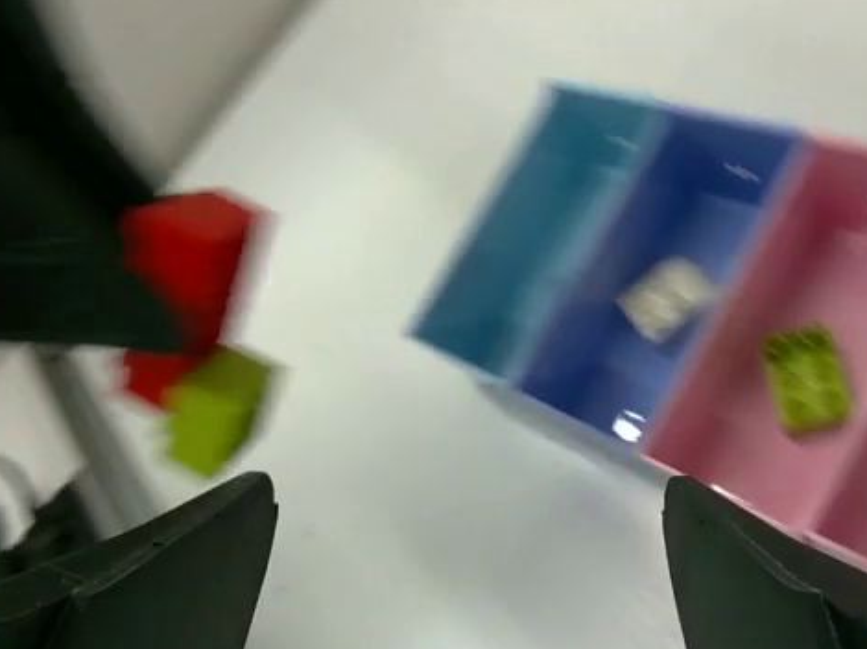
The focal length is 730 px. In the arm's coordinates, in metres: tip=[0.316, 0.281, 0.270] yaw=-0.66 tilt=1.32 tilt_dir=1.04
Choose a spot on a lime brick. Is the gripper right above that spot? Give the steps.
Lime brick: pixel (213, 406)
Where the gripper would land: (717, 622)
Error right in the image ≈ -0.088 m
Error up in the image ≈ 0.038 m
Image right, in the arm's axes = (cos(yaw), sin(yaw)) = (cos(-0.66), sin(-0.66)) = (0.790, -0.613)
Image up, in the arm's axes = (-sin(yaw), cos(yaw)) = (0.613, 0.790)
Move = error right × image right + error up × image up = -0.088 × (0.790, -0.613) + 0.038 × (0.613, 0.790) = (-0.046, 0.084) m
Target = tip + move = (0.316, 0.281) + (-0.046, 0.084) = (0.270, 0.365) m
Distance to move = √((-0.046)² + 0.084²) = 0.096 m
Lined up (within 0.02 m)? 0.096 ≥ 0.02, so no
